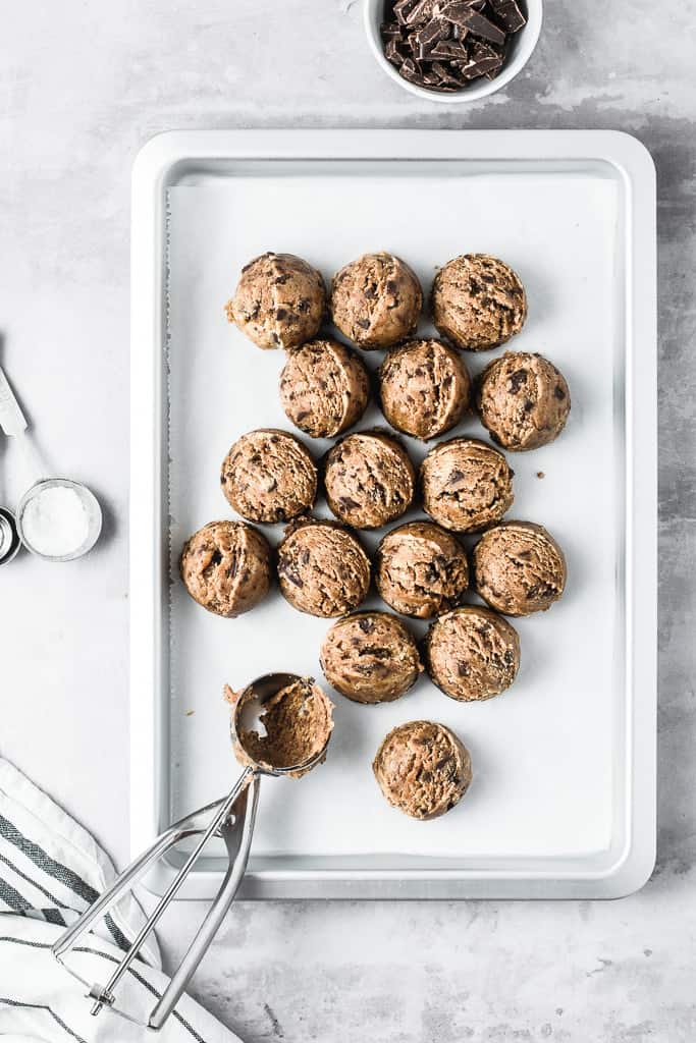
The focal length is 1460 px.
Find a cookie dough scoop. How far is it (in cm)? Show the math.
Pixel: (262, 749)
Endpoints: (96, 1011), (312, 680)
Span in the image = √((312 - 96)² + (1011 - 680)²) = 395 px
Physical span ≈ 20.5 cm
Depth = focal length × physical span / span in the image = 1460 × 20.5 / 395 = 75.8 cm
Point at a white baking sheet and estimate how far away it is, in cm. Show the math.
Pixel: (574, 503)
Endpoints: (381, 169), (443, 853)
Span in the image = √((443 - 381)² + (853 - 169)²) = 687 px
Physical span ≈ 36.6 cm
Depth = focal length × physical span / span in the image = 1460 × 36.6 / 687 = 77.8 cm
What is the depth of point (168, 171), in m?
0.78
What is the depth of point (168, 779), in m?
0.78
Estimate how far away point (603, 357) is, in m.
0.78
